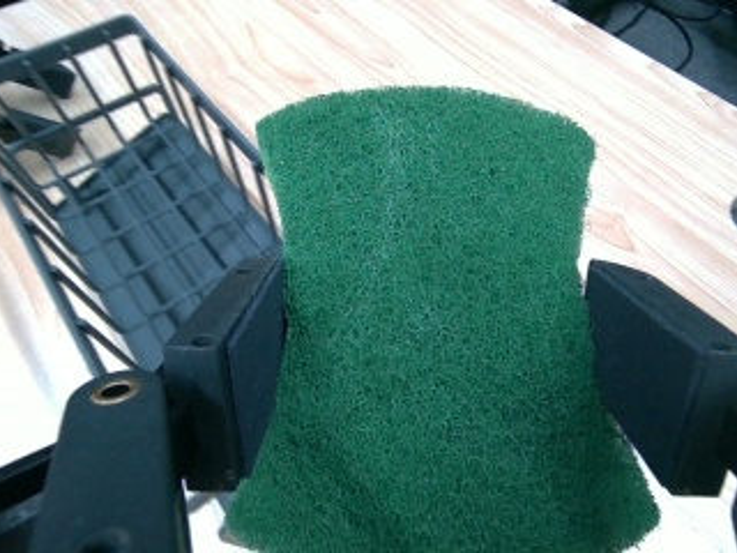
(1) Work out how far the basket at 125,217 is from the camera's viewpoint. Use centimeters. Roughly is fine. Don't use digits.
Solution: Twenty-nine centimetres.
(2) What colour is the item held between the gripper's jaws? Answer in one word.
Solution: Green
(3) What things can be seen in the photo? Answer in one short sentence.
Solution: A scouring pad held in black gripper jaws, a dark wire-style basket, a light wood-grain surface and some dark cables are in view.
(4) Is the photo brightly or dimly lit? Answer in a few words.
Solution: Brightly lit, with washed-out areas
